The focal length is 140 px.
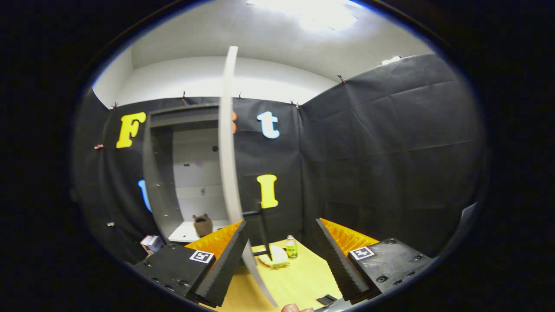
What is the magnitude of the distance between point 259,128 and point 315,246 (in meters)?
1.211

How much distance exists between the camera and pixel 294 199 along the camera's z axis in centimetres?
111.9

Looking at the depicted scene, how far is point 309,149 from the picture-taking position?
1087 mm

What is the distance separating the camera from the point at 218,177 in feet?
2.409

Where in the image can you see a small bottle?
(291, 247)

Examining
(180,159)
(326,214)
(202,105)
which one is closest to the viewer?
(202,105)

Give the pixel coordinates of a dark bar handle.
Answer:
[262, 225]

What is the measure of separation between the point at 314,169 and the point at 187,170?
2.835 ft

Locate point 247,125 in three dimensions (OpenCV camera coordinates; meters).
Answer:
(-0.252, -0.312, 1.031)

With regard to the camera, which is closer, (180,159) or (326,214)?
(180,159)

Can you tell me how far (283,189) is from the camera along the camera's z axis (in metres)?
1.092

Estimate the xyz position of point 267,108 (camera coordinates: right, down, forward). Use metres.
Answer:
(-0.108, -0.519, 1.120)

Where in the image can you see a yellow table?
(299, 281)

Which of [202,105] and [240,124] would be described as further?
[240,124]

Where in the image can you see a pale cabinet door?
(228, 143)

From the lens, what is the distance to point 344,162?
2.705ft

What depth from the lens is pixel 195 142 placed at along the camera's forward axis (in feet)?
2.284

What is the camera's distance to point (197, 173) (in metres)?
0.686

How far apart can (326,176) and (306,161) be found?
0.237m

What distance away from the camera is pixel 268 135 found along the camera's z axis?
1088 millimetres

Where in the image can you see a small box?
(151, 243)

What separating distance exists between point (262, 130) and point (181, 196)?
0.789m

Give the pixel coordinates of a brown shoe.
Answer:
(202, 224)
